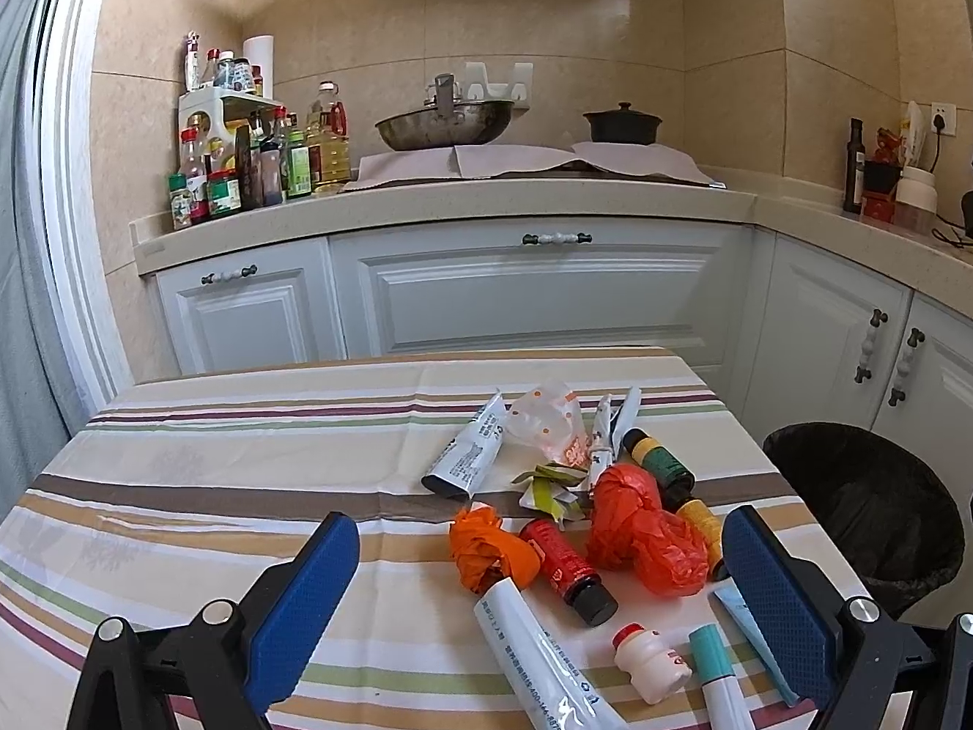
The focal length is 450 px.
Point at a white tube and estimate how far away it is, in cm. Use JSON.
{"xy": [457, 473], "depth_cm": 29.7}
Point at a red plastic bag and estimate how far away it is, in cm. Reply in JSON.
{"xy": [632, 528], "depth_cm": 22.7}
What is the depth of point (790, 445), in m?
0.483
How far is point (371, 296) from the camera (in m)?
0.741
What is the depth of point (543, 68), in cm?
103.7
